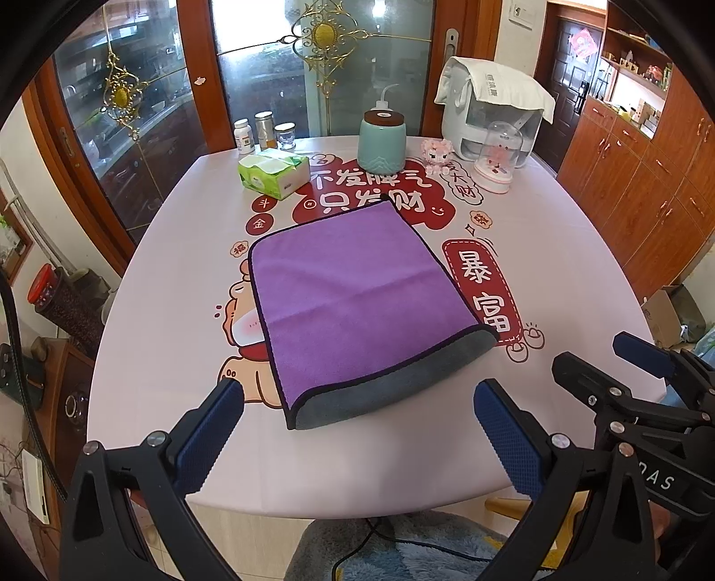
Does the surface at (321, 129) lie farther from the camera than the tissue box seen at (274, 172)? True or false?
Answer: true
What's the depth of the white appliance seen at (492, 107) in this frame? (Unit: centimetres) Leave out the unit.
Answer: 50.2
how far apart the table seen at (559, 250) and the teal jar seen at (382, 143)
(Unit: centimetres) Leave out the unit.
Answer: 44.8
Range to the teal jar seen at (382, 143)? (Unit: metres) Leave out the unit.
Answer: 0.512
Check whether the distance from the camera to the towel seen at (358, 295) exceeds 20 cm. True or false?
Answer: true
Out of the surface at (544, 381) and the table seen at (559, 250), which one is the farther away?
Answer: table seen at (559, 250)
